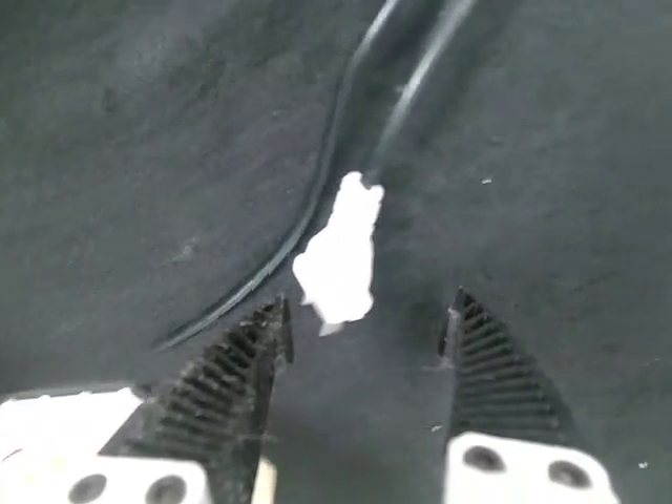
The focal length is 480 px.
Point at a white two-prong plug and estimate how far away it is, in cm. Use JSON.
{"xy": [338, 259], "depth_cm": 13.8}
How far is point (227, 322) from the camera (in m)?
0.156
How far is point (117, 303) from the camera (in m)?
0.153
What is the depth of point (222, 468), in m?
0.079
